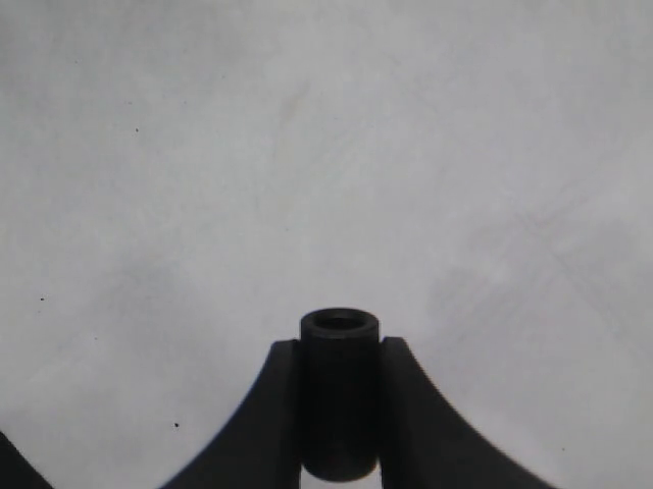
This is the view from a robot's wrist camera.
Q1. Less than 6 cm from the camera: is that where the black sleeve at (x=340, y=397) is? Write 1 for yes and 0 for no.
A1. 0

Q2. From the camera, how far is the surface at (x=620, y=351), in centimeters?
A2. 31.7 cm

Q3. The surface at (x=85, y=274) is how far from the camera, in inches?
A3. 11.0 in

